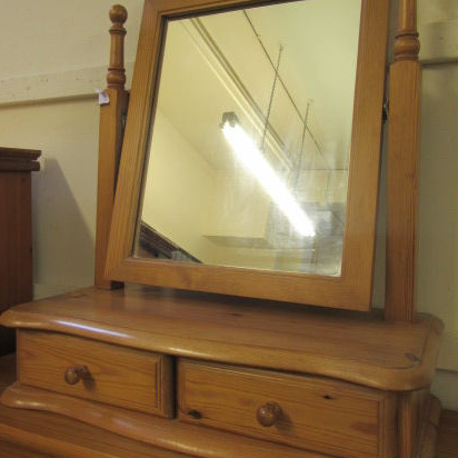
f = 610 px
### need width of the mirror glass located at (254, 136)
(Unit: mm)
Looks like 266 millimeters.

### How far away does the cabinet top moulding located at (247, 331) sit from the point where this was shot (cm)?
The depth is 67.5 centimeters.

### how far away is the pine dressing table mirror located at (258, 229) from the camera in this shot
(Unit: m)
Approximately 0.795 meters.

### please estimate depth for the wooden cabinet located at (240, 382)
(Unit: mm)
It's 637 millimeters away.

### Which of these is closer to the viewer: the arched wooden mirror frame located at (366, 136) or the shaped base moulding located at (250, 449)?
the shaped base moulding

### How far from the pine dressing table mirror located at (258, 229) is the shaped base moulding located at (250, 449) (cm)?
About 27.9 centimeters apart.

